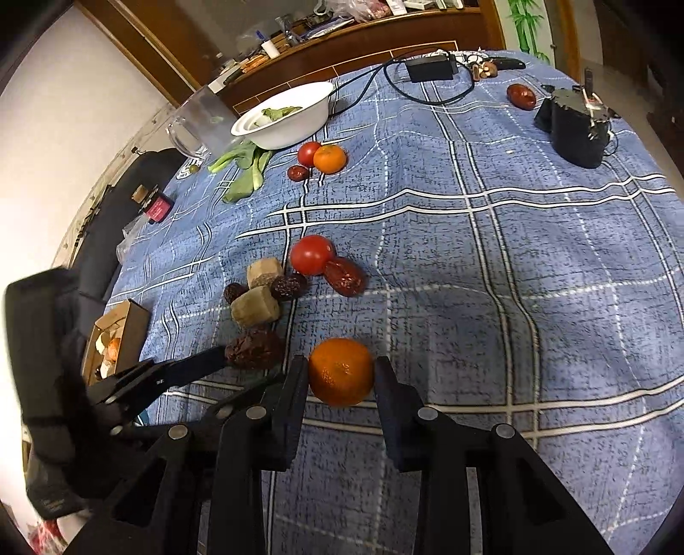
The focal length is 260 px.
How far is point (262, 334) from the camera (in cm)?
16.6
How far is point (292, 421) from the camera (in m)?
0.079
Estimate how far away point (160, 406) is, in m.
0.212
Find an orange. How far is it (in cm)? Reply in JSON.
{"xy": [340, 365], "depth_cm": 11.5}
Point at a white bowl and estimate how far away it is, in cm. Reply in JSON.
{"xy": [281, 133], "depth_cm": 27.6}
